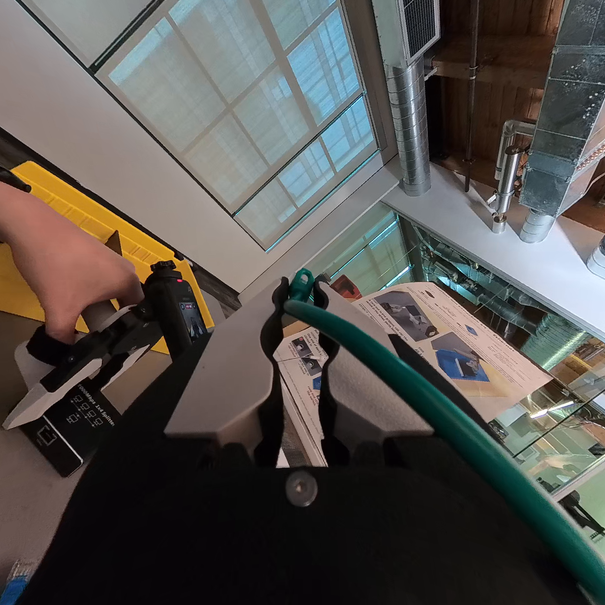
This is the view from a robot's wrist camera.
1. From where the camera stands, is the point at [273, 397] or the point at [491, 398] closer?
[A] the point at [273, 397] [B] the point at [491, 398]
[A] the point at [273, 397]
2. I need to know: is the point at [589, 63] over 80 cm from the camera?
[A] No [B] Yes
[B] Yes
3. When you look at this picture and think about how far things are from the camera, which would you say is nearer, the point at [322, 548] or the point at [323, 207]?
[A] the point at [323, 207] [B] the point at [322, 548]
[B] the point at [322, 548]
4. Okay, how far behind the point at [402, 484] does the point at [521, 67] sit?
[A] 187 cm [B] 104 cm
[A] 187 cm
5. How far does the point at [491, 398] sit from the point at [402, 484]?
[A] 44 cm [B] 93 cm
[A] 44 cm
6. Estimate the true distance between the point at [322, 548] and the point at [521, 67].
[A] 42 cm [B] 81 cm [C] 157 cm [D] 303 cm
[D] 303 cm
